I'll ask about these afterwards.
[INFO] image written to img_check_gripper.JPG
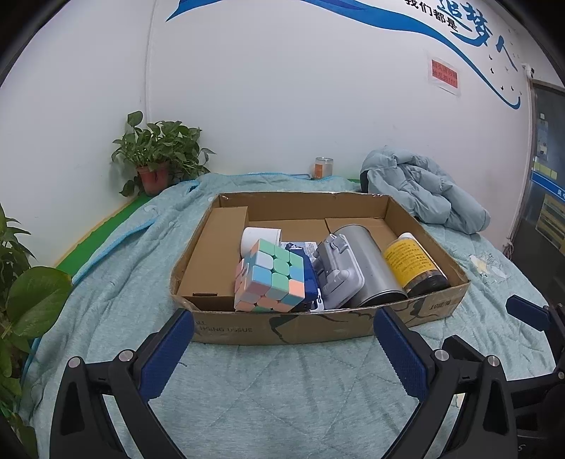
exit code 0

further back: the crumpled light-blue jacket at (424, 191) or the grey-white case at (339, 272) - the crumpled light-blue jacket
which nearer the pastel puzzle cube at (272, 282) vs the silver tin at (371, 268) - the pastel puzzle cube
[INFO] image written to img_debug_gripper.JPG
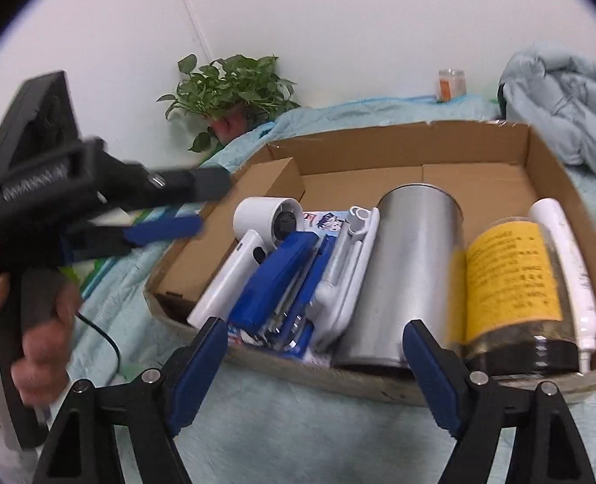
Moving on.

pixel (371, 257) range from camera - 17.9 centimeters
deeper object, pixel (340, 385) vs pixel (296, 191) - pixel (296, 191)
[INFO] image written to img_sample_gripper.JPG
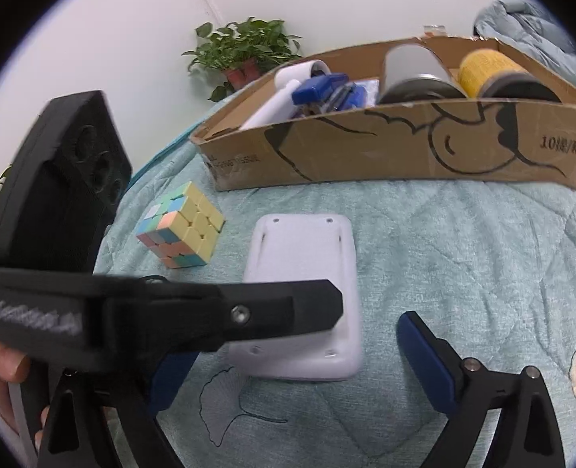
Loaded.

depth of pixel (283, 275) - 13.7 centimeters
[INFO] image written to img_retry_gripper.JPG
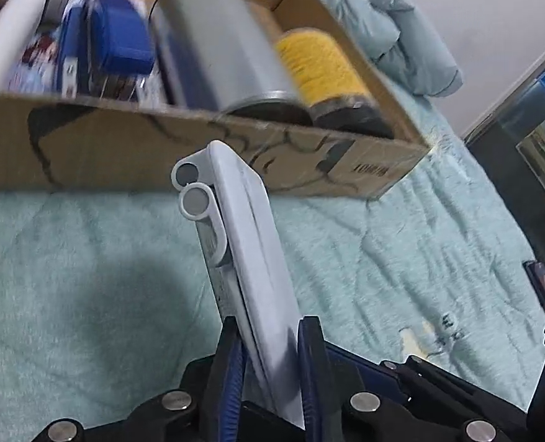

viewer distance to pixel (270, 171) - 25.0 centimeters
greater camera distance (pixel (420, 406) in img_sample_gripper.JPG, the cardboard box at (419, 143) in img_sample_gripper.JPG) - the cardboard box at (419, 143) in img_sample_gripper.JPG
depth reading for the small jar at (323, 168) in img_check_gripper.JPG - 91.2 centimeters
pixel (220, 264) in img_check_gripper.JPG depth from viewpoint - 29.9 centimeters
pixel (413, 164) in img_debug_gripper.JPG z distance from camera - 38.5 centimeters
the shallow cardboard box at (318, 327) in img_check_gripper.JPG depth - 23.7 centimeters
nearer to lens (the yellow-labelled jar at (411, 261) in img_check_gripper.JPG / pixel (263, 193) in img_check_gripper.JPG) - the yellow-labelled jar at (411, 261) in img_check_gripper.JPG
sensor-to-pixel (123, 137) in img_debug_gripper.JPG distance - 66.6 centimeters
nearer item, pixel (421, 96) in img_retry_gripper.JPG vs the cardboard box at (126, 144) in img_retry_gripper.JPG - the cardboard box at (126, 144) in img_retry_gripper.JPG
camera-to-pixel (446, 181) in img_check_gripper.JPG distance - 52.4 centimeters
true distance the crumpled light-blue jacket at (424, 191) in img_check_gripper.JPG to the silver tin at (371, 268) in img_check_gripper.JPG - 47.0 centimeters
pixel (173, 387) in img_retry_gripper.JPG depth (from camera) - 16.3 centimeters
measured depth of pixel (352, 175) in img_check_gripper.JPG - 101.4 centimeters
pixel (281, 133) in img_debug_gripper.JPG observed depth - 72.6 centimeters
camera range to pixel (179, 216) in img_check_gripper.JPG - 57.4 centimeters
